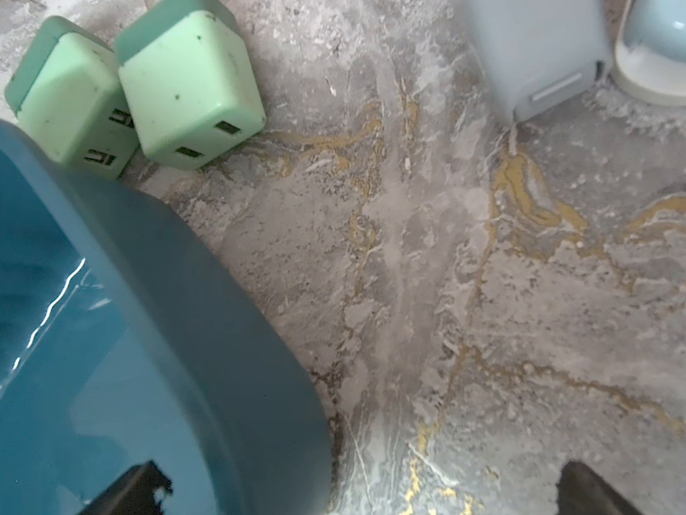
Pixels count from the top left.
Would the centre of the photo get closer to the mint green plug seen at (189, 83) if the mint green plug were nudged slightly leftward? Answer: no
Were the mint green plug exchanged with an item placed at the very middle of the picture, in which direction, right or left, would the mint green plug be carried? Answer: right
Relative to the dark blue plastic storage bin seen at (30, 342), is steering to the left a move toward or away from it? Answer: toward
